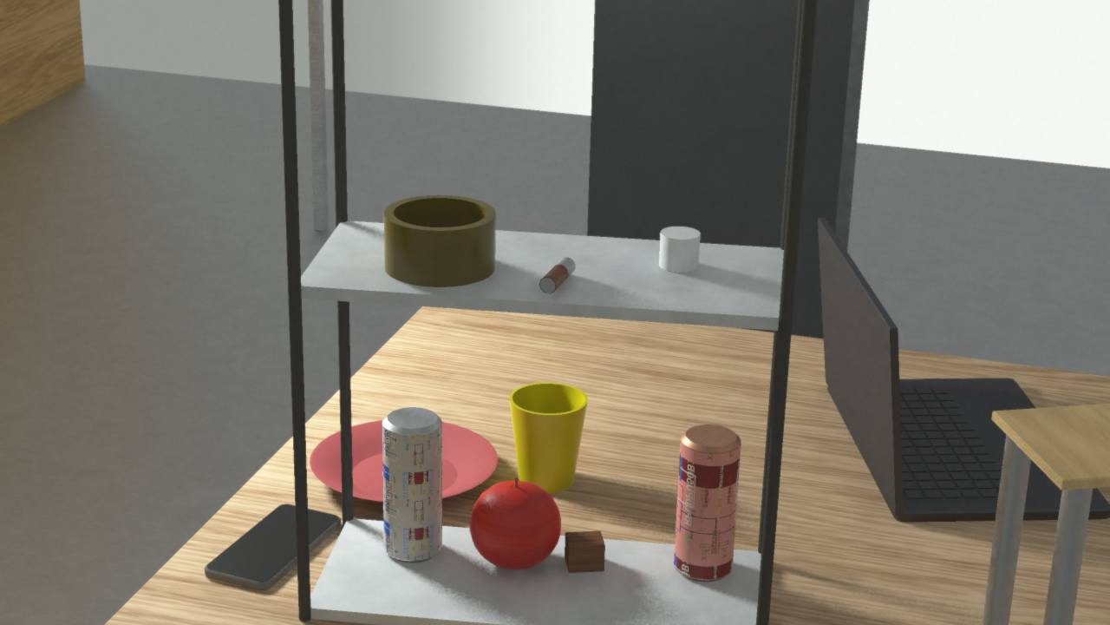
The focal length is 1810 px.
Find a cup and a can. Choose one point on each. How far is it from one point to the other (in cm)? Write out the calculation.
Cup: pixel (547, 433), depth ≈ 175.8 cm
Can: pixel (707, 503), depth ≈ 158.5 cm
Difference in the image plane ≈ 14.9 cm
Depth difference = 175.8 − 158.5 = 17.3 cm
Total distance = √(difference in the image plane² + depth difference²) = √(14.9² + 17.3²) = 22.8 cm
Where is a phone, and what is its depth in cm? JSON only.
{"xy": [269, 549], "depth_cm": 166.0}
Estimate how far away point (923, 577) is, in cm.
165.6
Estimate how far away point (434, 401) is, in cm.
198.9
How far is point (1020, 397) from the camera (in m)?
2.008
